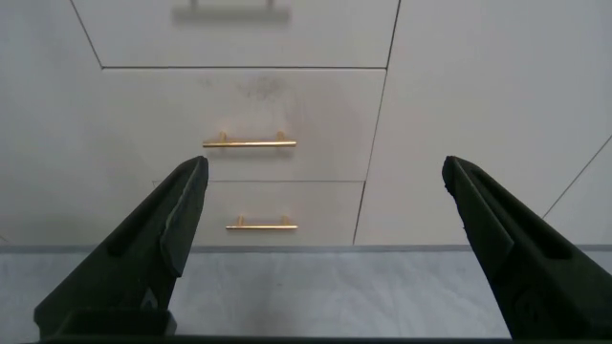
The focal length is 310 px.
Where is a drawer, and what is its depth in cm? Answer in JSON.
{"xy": [147, 32], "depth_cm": 39.7}
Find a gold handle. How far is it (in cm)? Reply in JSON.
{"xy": [285, 225], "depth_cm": 68.0}
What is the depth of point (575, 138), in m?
0.538
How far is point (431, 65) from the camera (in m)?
0.437
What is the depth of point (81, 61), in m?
0.423
